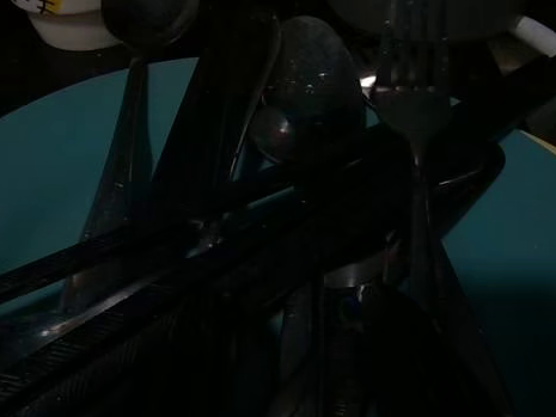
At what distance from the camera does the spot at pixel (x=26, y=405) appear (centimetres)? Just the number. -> 9.4
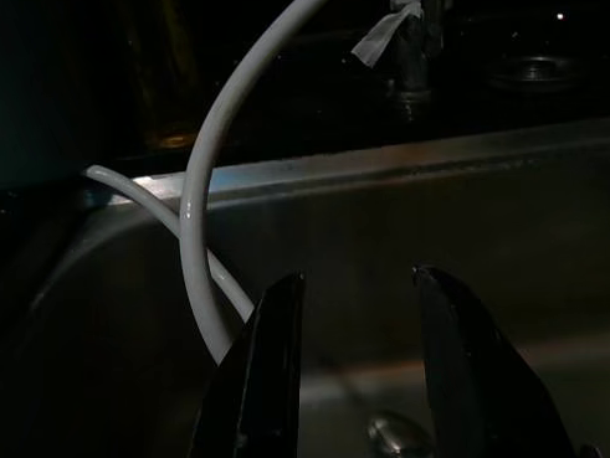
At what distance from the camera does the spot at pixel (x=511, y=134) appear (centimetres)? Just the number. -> 35.9
